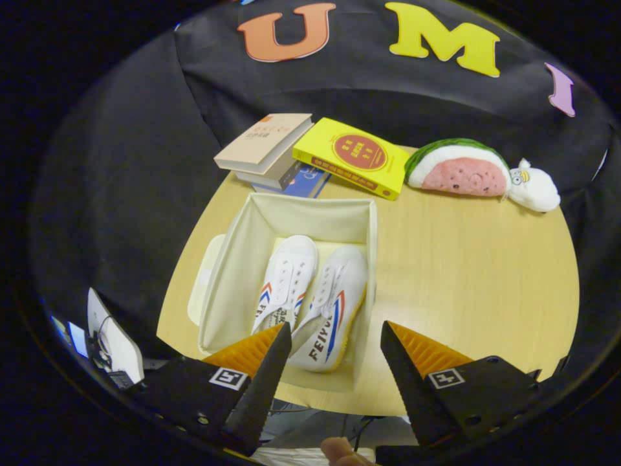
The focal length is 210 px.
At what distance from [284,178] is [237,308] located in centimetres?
32.8

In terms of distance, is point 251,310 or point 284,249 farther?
point 284,249

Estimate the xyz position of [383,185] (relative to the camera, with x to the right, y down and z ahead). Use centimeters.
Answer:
(15.4, -11.9, 41.9)

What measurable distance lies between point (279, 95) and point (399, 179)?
1.730 ft

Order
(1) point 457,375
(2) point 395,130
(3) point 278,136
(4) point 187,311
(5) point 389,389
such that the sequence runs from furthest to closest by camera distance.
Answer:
(2) point 395,130 → (3) point 278,136 → (4) point 187,311 → (5) point 389,389 → (1) point 457,375

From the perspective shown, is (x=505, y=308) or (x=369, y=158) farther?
(x=369, y=158)

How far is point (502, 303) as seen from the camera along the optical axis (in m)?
0.259

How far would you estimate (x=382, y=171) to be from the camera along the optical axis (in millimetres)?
430

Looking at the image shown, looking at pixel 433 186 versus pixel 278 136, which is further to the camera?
pixel 278 136

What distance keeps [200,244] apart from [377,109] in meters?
0.667

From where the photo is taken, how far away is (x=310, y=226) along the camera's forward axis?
0.357m

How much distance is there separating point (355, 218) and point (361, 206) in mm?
36

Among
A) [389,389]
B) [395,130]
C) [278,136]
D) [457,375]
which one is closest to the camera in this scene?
[457,375]

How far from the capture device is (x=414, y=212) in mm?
422

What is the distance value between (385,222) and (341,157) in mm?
193

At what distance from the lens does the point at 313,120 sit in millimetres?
624

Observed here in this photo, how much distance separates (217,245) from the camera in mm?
454

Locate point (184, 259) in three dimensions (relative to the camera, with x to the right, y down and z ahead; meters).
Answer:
(-0.325, 0.072, 0.455)

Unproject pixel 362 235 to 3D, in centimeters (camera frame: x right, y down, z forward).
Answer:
(9.0, 0.6, 35.3)

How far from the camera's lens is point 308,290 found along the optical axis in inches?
13.66

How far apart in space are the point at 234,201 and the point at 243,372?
1.691ft

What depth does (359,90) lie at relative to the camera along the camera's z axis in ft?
1.547

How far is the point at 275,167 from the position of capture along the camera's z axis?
45.1 centimetres
